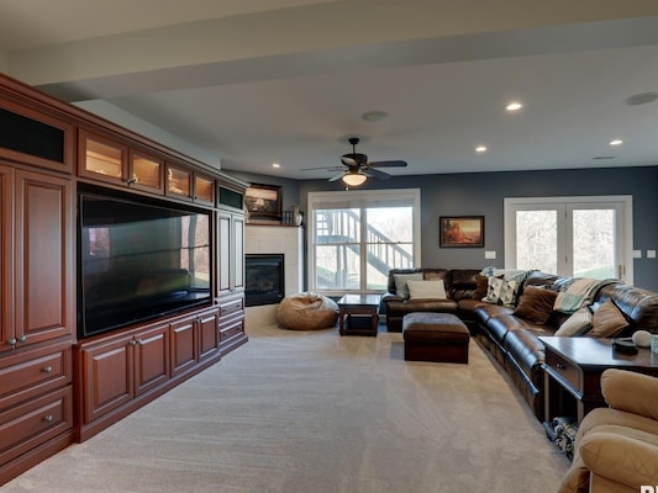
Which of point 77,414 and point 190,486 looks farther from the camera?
point 77,414

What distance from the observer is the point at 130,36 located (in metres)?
2.17

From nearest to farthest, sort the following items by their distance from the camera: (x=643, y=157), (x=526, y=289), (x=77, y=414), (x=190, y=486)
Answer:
1. (x=190, y=486)
2. (x=77, y=414)
3. (x=526, y=289)
4. (x=643, y=157)

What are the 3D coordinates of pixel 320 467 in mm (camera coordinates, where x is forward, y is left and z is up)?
(1971, 50, -1270)

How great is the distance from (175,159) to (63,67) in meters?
1.11

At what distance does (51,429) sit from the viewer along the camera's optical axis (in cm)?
213

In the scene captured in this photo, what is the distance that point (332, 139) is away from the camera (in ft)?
14.0

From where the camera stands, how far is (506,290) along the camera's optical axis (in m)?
5.04

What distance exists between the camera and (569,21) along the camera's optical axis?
5.49 ft

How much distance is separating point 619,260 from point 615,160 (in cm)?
170

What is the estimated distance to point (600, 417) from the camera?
5.24 ft

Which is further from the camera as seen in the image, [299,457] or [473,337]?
[473,337]

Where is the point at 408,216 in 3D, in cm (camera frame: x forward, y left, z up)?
(655, -149, 57)

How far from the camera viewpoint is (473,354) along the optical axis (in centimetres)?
415

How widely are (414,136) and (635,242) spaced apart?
4.59 metres

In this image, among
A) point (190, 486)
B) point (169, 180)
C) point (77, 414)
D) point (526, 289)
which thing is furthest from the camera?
point (526, 289)

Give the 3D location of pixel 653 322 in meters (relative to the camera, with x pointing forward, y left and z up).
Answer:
(2.42, -2.26, -0.53)

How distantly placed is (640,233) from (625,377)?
224 inches

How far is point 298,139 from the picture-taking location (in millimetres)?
4251

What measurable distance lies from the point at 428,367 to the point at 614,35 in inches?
119

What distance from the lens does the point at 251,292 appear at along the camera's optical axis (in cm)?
574

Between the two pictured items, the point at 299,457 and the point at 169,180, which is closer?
the point at 299,457

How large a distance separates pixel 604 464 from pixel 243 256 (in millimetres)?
4297
